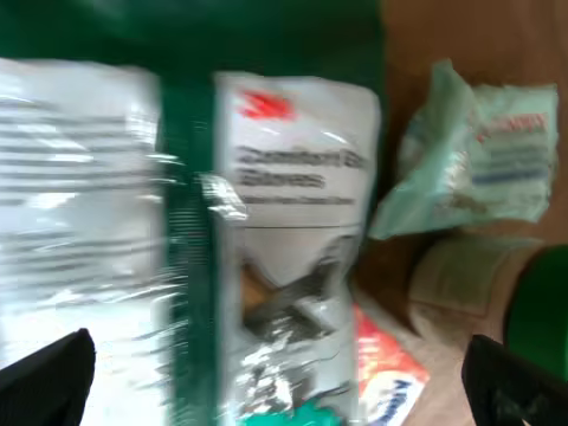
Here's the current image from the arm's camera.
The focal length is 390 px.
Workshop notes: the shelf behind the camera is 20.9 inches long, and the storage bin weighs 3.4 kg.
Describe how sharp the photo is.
The photo is quite blurry, and most of the small print can't be read.
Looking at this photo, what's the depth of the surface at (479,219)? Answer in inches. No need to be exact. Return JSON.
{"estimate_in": 7}
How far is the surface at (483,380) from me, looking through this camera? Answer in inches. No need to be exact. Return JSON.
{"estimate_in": 3}
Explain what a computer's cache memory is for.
Cache memory keeps frequently used data close to the processor so it can be reached faster.
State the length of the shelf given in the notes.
The shelf is 20.9 inches long.
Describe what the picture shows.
A blurry close-up from a gripper's camera shows a green and white package labelled as gloves, with a crumpled pale green wrapper, a round container with a green part and a small red, white and blue packet beside it, and dark gripper tips at the lower edges.
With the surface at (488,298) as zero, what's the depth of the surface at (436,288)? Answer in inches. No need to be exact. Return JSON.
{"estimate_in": 1}
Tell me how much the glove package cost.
I can't tell what it cost from the photo.
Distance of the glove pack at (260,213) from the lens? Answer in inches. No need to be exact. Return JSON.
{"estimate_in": 5}
